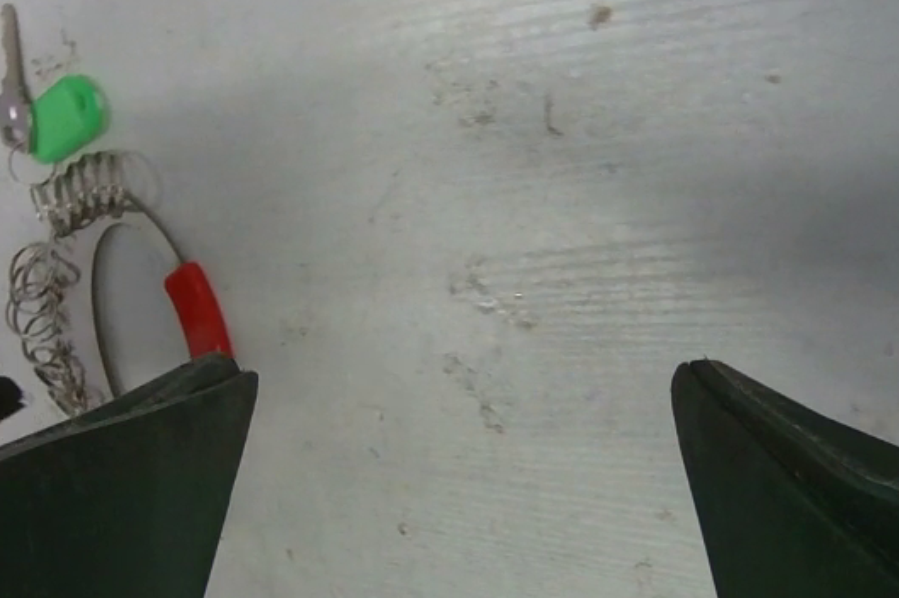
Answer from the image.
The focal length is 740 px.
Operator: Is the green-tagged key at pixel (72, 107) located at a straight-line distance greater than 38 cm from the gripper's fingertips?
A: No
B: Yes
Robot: A
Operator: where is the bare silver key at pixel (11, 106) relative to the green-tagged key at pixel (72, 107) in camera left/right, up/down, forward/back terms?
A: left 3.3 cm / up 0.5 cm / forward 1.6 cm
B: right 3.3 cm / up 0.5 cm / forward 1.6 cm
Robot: A
